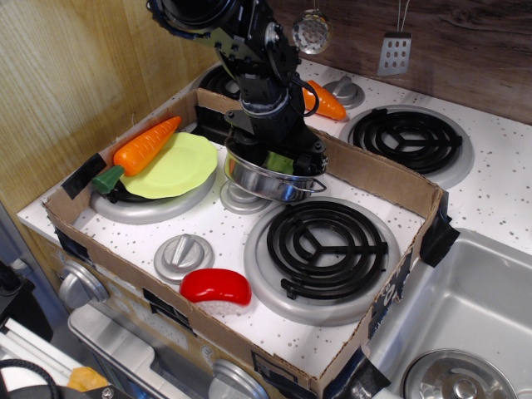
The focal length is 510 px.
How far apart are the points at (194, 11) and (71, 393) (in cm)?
21.6
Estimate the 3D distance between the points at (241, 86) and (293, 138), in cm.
7.3
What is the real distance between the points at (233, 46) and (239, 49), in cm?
0.5
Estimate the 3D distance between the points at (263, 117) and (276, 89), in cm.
2.4
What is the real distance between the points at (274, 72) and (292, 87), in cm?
5.0
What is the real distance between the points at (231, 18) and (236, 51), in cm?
3.7
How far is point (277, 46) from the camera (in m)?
0.350
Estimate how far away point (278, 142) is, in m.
0.433
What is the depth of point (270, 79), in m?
0.373
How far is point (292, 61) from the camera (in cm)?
38.6
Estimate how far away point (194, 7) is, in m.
0.274
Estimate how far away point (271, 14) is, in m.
0.349
